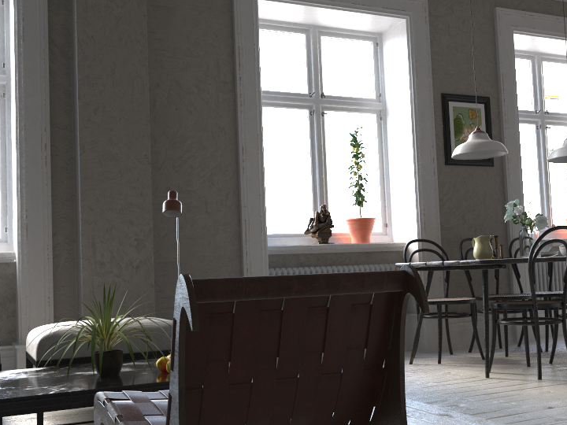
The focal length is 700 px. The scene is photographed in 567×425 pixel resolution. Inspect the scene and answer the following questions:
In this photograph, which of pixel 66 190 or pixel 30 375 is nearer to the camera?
pixel 30 375

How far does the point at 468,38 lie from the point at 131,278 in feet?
11.9

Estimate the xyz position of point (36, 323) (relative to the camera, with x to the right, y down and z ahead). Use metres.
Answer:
(-1.57, 0.71, 4.40)

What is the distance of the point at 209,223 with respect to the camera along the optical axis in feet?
16.3

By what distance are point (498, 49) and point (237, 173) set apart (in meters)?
2.77

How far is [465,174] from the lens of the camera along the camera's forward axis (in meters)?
6.00

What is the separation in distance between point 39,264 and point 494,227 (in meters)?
3.78

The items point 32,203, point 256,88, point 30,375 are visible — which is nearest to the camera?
point 30,375

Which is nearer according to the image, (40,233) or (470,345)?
(40,233)

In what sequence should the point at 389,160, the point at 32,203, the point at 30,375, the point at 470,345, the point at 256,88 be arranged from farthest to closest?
the point at 389,160, the point at 470,345, the point at 256,88, the point at 32,203, the point at 30,375

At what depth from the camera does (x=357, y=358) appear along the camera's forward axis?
1.50 m

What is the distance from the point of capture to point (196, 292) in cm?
126

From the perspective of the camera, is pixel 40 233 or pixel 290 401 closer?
pixel 290 401

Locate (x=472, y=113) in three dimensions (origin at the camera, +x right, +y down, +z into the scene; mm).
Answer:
(1640, -856, 6088)

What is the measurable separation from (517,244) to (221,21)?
3.18m

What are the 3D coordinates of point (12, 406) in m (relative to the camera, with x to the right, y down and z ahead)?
(-0.97, 0.70, 2.48)

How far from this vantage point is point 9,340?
4546 mm

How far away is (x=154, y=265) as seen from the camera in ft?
15.7

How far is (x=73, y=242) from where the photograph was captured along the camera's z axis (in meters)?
4.57

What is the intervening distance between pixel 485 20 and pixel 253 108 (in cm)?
246

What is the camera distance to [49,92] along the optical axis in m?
4.56

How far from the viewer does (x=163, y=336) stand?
3654 millimetres

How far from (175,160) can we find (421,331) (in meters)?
2.42
